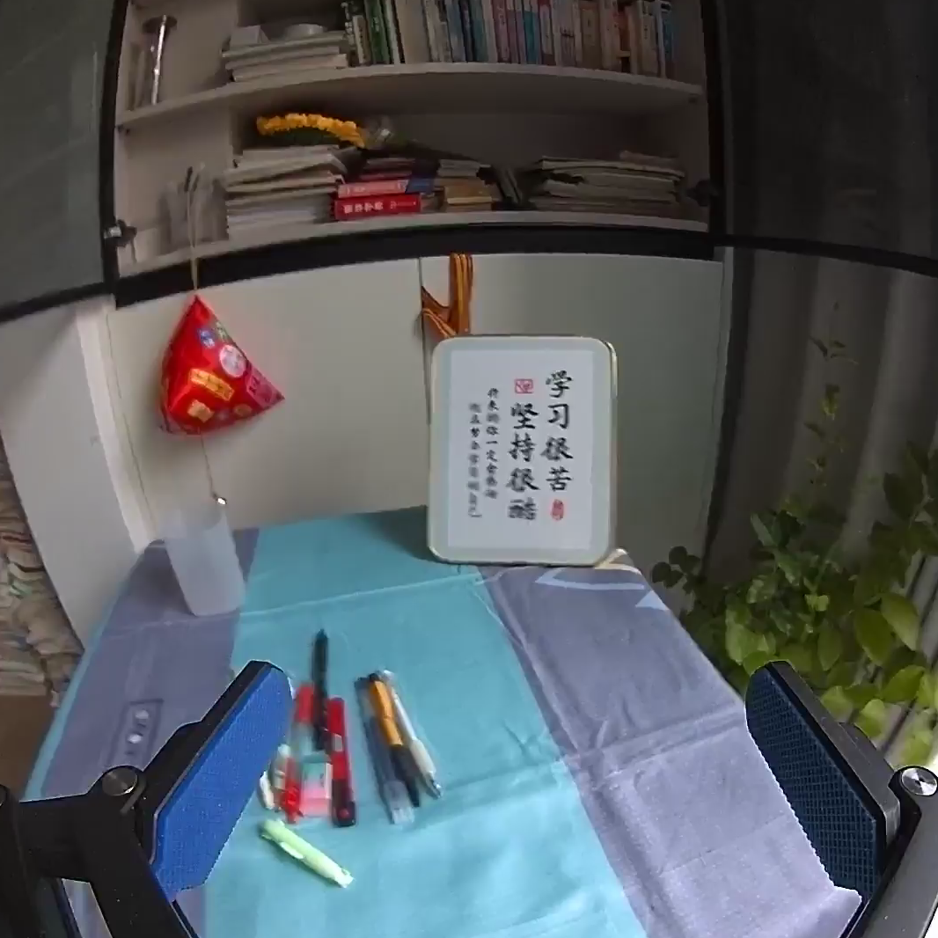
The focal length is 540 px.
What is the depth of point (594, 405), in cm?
55.2
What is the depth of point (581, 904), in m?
0.247
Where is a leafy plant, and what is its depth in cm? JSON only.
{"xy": [815, 606], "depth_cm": 58.9}
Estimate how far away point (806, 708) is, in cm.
8.5
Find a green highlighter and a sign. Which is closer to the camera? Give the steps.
Green highlighter: at (272, 829), depth ≈ 27.2 cm
Sign: at (522, 408), depth ≈ 55.7 cm
Compare the depths: 27.2 < 55.7
Closer: green highlighter
